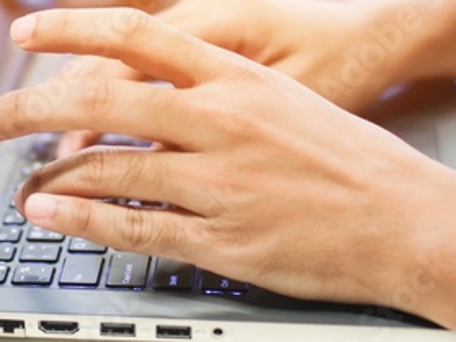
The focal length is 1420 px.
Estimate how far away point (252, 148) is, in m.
0.662
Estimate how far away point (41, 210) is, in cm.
66.2
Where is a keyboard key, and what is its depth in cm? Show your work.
Position in the image: (221, 283)
Edges: (201, 280), (245, 288)
Apparent span = √((245 - 201)² + (288 - 280)²) = 45 px
Actual span ≈ 2.1 cm
Distance from the camera = focal length · actual span / apparent span = 1420 · 2.1 / 45 = 66.3 cm
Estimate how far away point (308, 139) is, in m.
0.670
